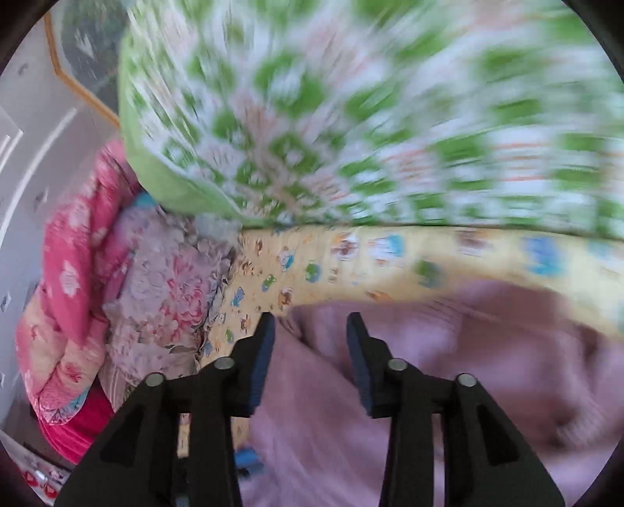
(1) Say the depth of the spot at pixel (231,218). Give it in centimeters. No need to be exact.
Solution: 46 cm.
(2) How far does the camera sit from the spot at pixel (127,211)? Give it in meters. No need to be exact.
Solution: 0.44 m.
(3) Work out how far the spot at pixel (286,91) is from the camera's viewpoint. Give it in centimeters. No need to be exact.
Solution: 14 cm.
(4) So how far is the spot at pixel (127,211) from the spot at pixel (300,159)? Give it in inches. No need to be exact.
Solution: 19 in.
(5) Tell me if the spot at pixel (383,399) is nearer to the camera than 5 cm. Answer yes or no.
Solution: No.
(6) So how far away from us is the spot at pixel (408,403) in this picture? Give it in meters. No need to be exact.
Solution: 0.06 m.
